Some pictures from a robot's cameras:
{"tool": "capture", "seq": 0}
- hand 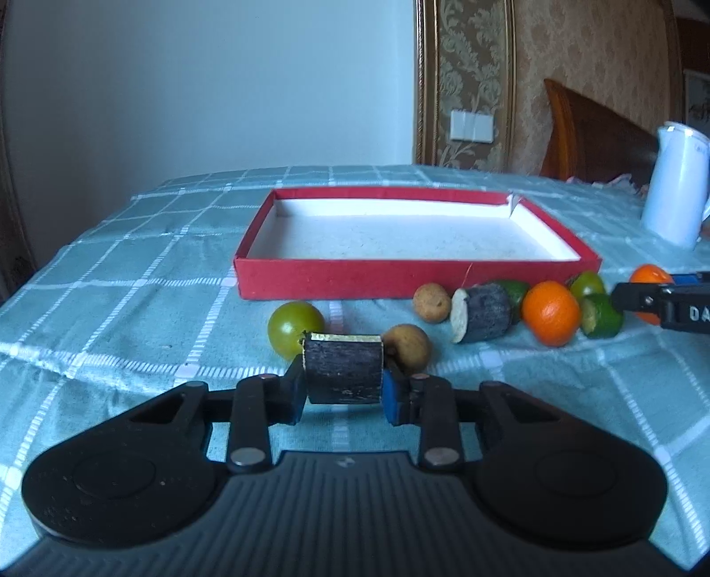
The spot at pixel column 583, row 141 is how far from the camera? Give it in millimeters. 1014
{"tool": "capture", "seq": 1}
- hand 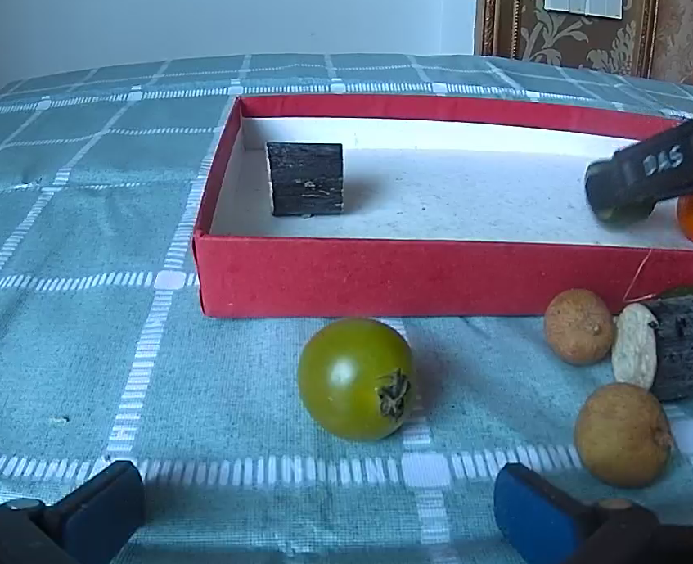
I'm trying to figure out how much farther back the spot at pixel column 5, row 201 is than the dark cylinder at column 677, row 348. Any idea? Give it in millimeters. 143
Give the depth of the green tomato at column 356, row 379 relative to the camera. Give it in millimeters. 160
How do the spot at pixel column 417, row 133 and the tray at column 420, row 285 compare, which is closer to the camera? tray at column 420, row 285
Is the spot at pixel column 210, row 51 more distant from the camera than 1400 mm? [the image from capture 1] no
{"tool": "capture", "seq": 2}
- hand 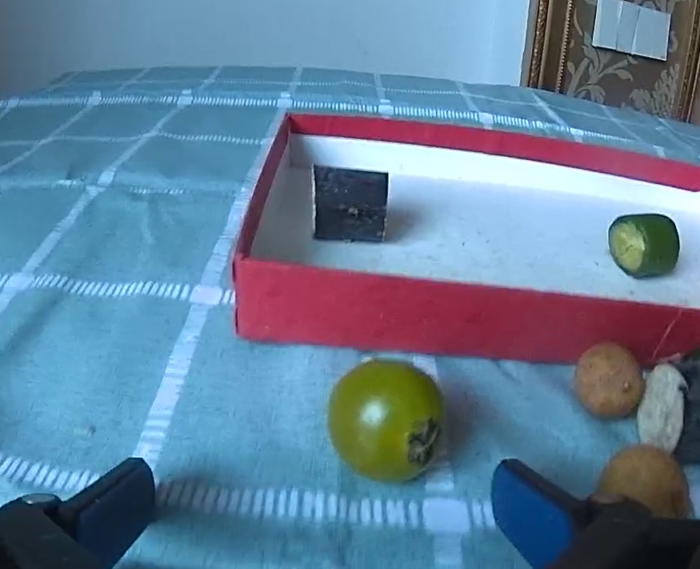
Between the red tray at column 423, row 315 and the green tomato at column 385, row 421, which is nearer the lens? green tomato
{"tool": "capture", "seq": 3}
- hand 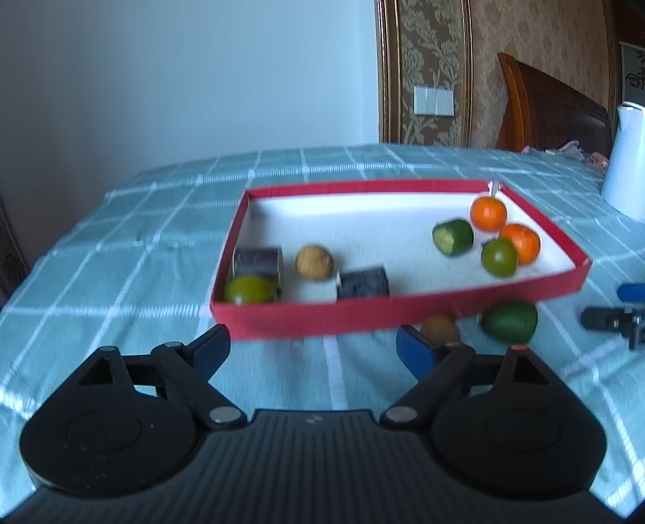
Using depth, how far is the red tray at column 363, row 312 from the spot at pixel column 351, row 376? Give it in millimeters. 39
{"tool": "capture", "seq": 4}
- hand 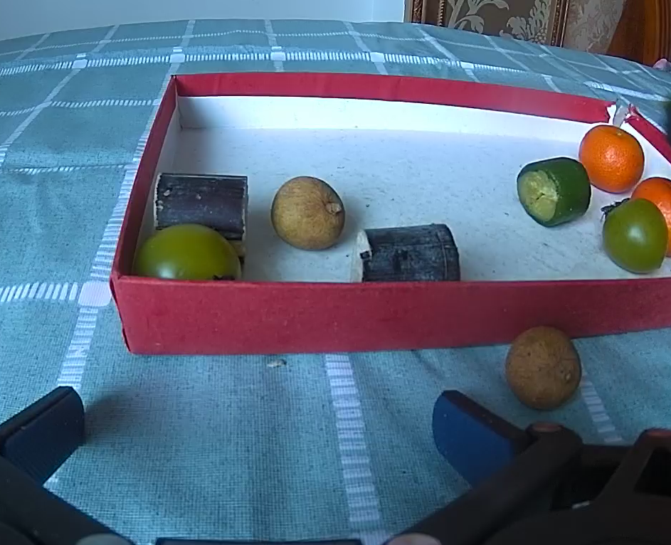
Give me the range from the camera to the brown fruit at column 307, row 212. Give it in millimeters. 201
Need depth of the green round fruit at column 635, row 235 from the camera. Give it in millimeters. 219
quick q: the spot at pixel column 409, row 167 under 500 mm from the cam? yes
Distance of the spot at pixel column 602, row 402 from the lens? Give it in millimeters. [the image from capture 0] 143
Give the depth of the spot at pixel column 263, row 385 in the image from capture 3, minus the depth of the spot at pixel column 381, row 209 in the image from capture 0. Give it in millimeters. -230
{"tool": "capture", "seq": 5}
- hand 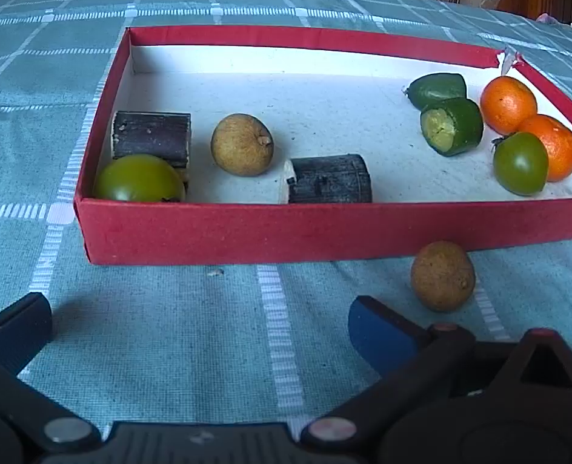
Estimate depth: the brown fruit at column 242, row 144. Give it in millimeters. 197
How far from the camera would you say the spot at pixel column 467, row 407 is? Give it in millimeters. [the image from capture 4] 126
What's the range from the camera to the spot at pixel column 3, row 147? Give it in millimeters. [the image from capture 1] 406
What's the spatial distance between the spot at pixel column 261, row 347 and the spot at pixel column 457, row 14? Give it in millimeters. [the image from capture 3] 1138
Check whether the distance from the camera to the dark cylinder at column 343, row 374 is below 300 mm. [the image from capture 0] yes
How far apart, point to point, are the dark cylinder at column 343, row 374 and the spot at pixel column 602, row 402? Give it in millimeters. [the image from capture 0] 158
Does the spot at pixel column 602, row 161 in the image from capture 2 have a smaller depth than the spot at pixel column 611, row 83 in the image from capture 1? yes
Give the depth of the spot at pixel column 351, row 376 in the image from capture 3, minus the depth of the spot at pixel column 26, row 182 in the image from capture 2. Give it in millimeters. -176
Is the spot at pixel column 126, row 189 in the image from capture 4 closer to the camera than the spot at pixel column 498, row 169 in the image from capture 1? yes
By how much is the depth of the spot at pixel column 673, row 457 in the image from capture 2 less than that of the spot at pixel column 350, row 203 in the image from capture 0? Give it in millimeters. 235
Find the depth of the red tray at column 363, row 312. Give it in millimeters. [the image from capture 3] 174
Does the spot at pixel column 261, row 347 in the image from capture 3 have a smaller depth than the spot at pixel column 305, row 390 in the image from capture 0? no
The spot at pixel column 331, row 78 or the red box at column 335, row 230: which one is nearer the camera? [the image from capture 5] red box at column 335, row 230
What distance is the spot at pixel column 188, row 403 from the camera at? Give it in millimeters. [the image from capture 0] 80
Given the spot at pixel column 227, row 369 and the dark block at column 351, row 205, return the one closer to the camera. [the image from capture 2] spot at pixel column 227, row 369
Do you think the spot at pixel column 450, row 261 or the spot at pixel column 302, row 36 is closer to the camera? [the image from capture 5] spot at pixel column 450, row 261
